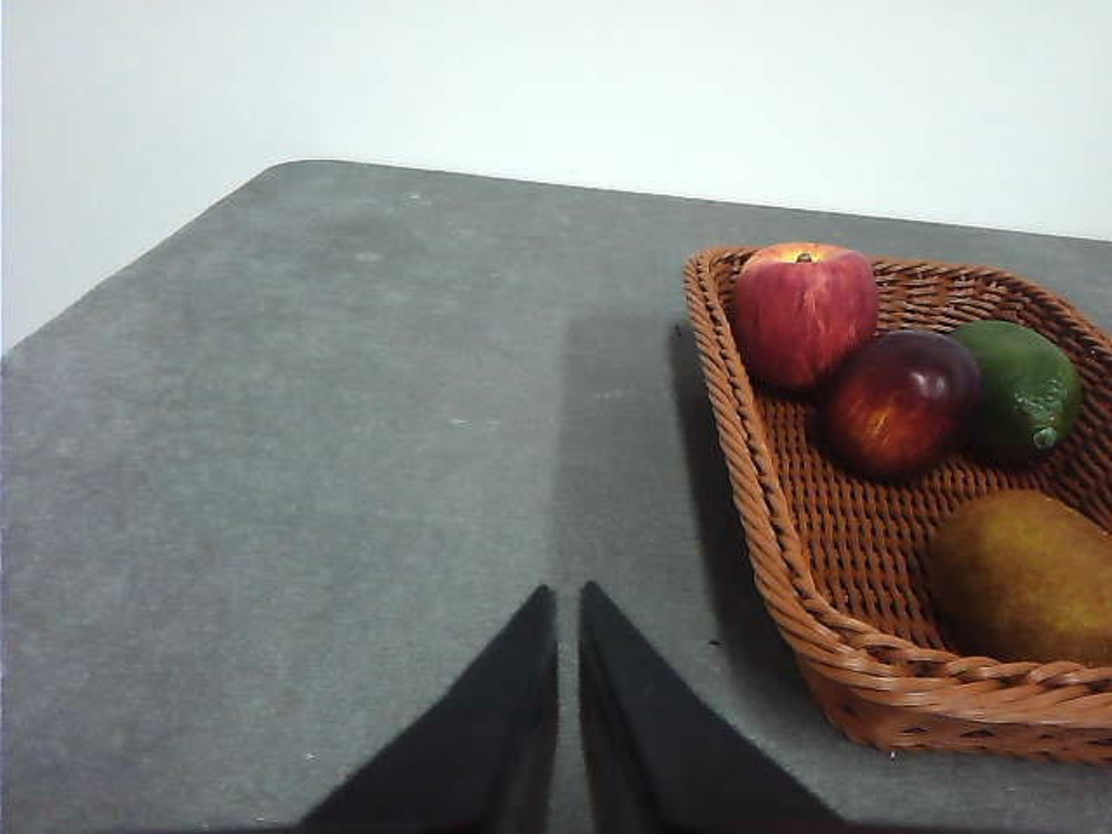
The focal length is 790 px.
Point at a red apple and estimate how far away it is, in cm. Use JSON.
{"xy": [805, 296], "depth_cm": 36.2}
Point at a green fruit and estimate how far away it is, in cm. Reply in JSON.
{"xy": [1029, 381], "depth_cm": 33.7}
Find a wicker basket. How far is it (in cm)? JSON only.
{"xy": [836, 539], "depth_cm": 31.2}
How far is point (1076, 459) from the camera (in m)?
0.348
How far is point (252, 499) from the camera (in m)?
0.314
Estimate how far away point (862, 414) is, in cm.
32.6
